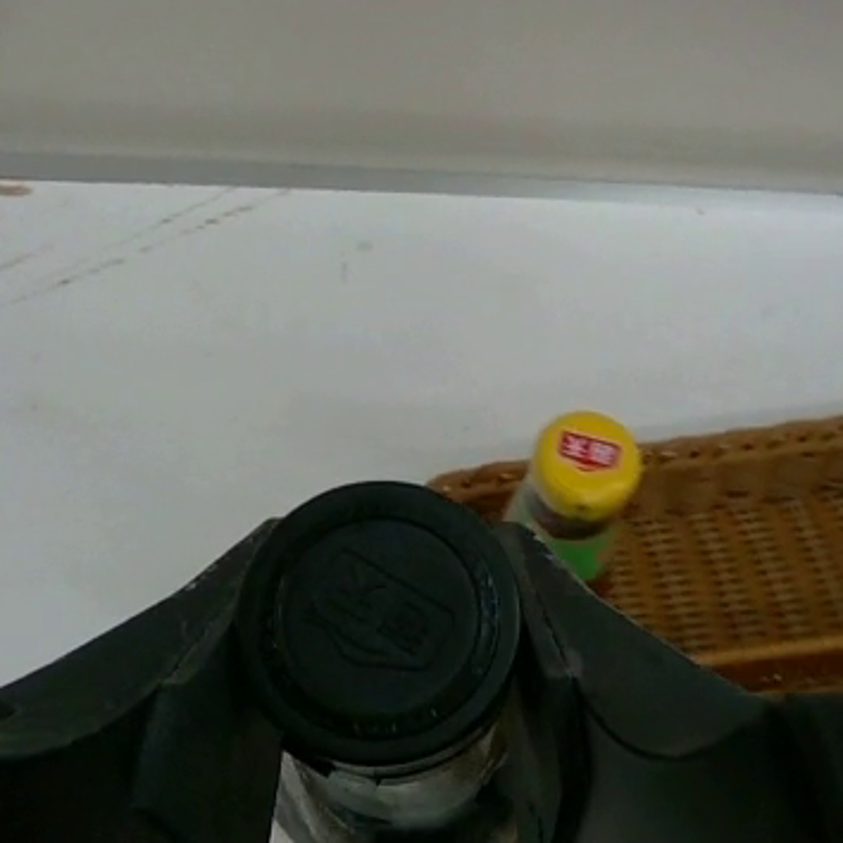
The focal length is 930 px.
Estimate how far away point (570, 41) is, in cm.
53.8
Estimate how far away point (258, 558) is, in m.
0.111
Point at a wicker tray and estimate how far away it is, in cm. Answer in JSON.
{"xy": [815, 567], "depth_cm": 46.3}
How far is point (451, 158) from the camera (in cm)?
62.4
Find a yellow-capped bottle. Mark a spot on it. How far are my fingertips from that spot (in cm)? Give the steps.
Where the fingertips would meet: pixel (395, 543), depth: about 14.9 cm
Yellow-capped bottle: pixel (577, 486), depth: about 28.2 cm
Forward = object depth - fingertip depth = 28.2 - 14.9 = 13.3 cm
Right of the fingertips: about 5.1 cm
Down from the fingertips: about -0.2 cm
Total distance = sqrt(forward^2 + right^2 + down^2) = sqrt(13.3^2 + 5.1^2 + (-0.2)^2) = 14.2 cm
